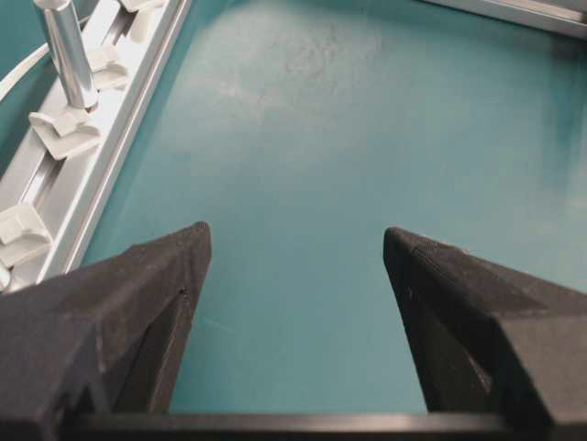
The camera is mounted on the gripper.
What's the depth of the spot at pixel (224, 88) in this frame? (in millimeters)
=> I'd say 276 millimeters.
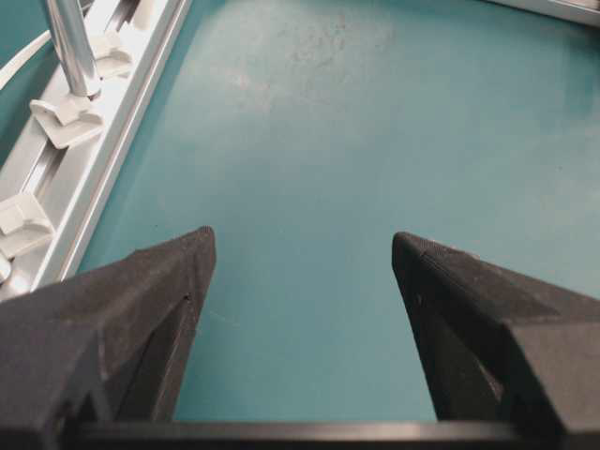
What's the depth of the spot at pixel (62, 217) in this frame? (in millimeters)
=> I'd say 200 millimeters.
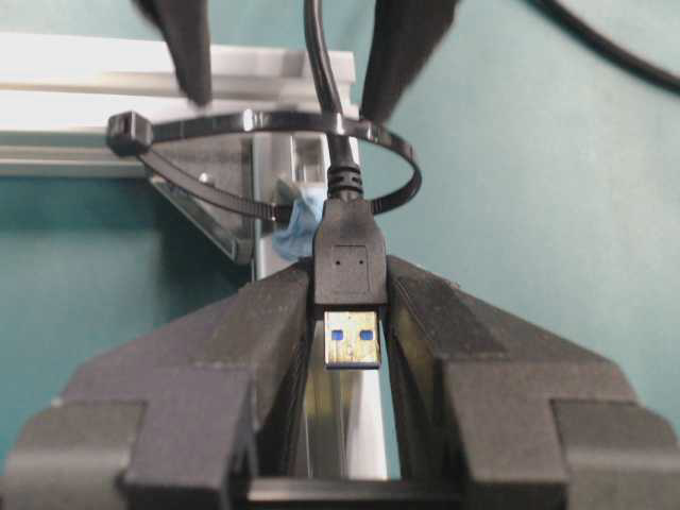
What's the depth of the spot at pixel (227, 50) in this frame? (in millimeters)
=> I'd say 196 millimeters.
